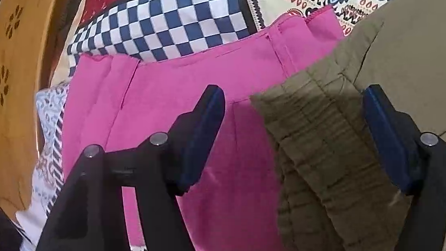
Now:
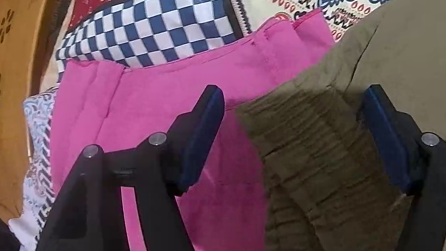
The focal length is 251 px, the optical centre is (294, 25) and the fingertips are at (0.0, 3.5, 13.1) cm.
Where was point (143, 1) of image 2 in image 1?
out of view
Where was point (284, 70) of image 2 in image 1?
[296, 62]
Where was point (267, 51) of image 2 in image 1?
[280, 45]
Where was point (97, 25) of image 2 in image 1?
[111, 20]
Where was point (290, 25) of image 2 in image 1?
[302, 20]
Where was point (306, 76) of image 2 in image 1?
[316, 68]
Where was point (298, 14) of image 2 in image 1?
[310, 10]
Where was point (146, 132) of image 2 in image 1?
[153, 128]
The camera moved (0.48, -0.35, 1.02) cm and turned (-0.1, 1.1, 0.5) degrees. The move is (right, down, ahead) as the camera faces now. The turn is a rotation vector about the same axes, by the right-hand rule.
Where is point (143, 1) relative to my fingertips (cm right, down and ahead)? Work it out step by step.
In image 1: out of view, so can't triangulate
Estimated depth ≈ 18.4 cm
Right of the camera ≈ -12.8 cm
Down from the camera ≈ -2.0 cm
Offset = (right, down, depth) − fingertips = (-12.8, -2.0, 18.4) − (0.0, 3.5, 13.1) = (-12.8, -5.5, 5.3) cm
Between the fingers? no
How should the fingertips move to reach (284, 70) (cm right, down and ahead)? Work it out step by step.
In image 1: (296, 62)
Lens distortion: small
Corrected for the turn = (296, 62) rotated by (0.1, -1.1, -0.5) degrees = (292, 62)
Parallax in x = 292 − 284 = 8 px, too small to triangulate
Estimated depth ≈ 15.0 cm
Right of the camera = (x − centre x) × depth ÷ focal length = (284 − 294) × 15.0 ÷ 251 = -0.6 cm
Down from the camera = (y − centre y) × depth ÷ focal length = (70 − 25) × 15.0 ÷ 251 = 2.7 cm
Offset = (right, down, depth) − fingertips = (-0.6, 2.7, 15.0) − (0.0, 3.5, 13.1) = (-0.6, -0.8, 1.9) cm
Between the fingers? no
